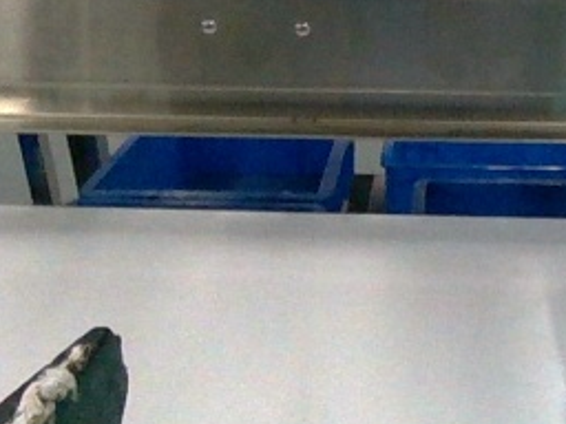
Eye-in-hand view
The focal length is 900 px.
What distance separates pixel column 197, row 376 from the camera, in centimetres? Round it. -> The camera is separated from pixel column 197, row 376 by 51 cm.
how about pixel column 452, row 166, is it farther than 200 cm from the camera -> No.
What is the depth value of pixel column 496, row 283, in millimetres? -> The range from the camera to pixel column 496, row 283 is 557 mm.
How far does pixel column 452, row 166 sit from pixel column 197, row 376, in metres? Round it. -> Pixel column 197, row 376 and pixel column 452, row 166 are 0.86 m apart.
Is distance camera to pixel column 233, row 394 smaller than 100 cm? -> Yes.
